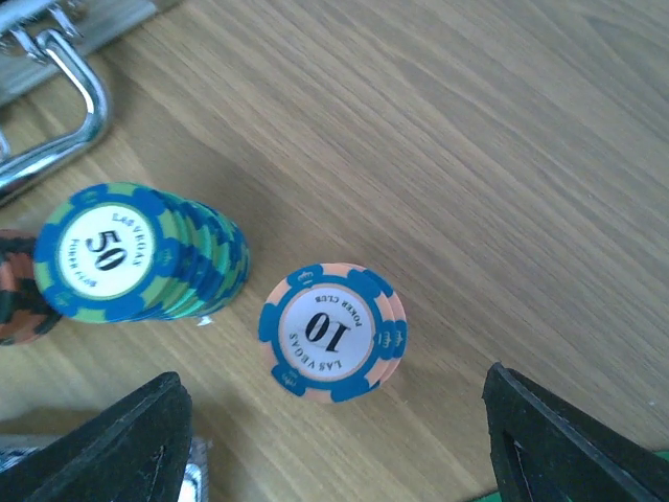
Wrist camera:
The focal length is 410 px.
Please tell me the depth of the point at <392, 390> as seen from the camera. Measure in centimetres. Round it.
The z-distance from the camera to the point at <392, 390> is 15 centimetres.
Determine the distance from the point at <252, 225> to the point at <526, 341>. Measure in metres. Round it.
A straight line from the point at <252, 225> to the point at <526, 341> would be 0.11 metres long.
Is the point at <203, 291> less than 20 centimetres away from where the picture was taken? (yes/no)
Yes
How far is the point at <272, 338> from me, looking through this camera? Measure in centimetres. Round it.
The range from the camera to the point at <272, 338> is 12 centimetres.
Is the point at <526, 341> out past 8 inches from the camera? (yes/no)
No
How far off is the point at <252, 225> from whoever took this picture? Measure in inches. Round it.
The camera sees the point at <252, 225> at a depth of 6 inches.
